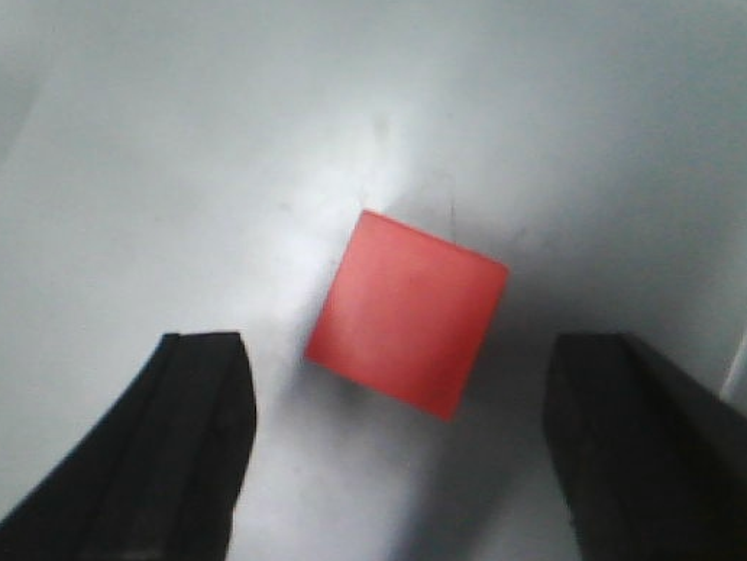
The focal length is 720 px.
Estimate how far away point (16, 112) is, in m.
0.204
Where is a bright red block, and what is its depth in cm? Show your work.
Pixel: (413, 297)
Opposite edges: (377, 389), (437, 238)
Size in the image = sqrt((437 - 377)^2 + (389 - 238)^2) = 162 px
True size: about 3.5 cm
Distance = focal length * true size / size in the image = 720 * 3.5 / 162 = 15.6 cm
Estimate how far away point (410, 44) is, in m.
0.196
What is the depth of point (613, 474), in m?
0.083
